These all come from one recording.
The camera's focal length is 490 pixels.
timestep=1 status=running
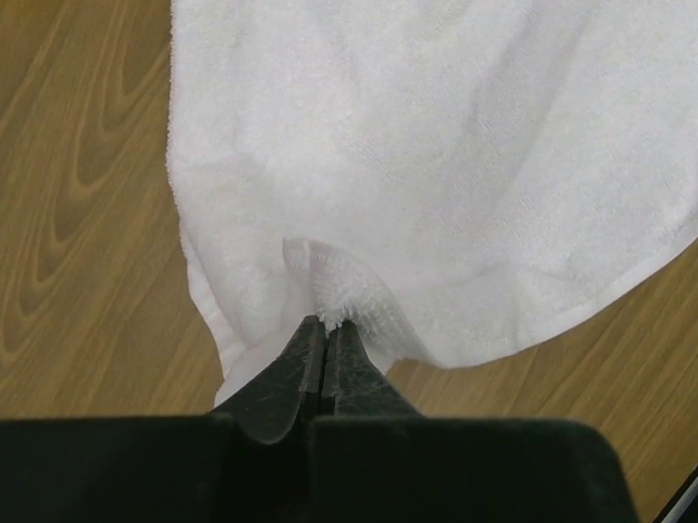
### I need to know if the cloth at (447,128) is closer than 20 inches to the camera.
yes

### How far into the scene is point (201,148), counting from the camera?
10.0 inches

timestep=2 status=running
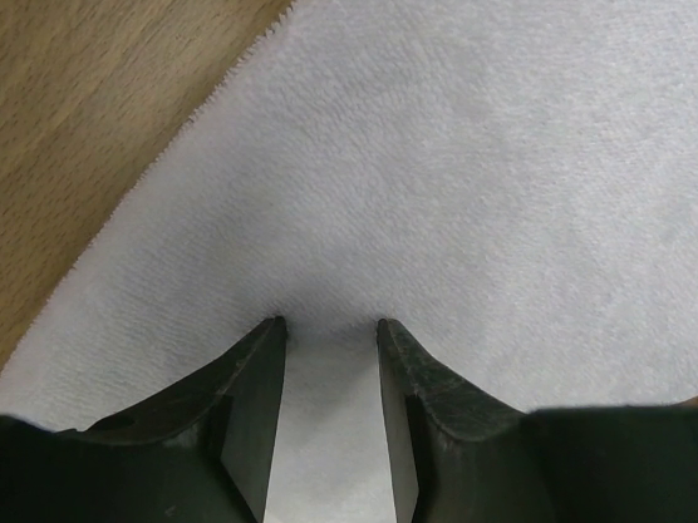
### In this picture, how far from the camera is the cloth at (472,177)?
5.2 inches

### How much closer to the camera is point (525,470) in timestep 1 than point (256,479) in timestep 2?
3.0 inches

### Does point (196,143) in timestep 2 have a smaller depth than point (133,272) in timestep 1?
yes

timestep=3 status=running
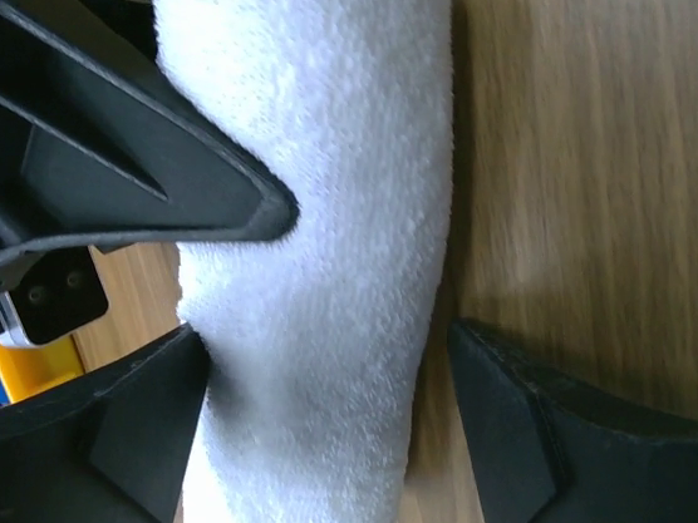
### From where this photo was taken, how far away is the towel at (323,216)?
4.4 inches

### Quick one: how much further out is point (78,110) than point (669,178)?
0.8 inches

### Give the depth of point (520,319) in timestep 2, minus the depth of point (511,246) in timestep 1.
-4.1 inches

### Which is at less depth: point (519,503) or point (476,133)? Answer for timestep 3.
point (519,503)

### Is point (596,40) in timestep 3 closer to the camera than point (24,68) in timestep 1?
yes

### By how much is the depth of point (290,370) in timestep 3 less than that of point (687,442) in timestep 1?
6.1 inches

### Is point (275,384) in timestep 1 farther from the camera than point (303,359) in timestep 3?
no

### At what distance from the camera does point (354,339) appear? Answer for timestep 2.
6.0 inches

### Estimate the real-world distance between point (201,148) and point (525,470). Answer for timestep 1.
9.9 inches

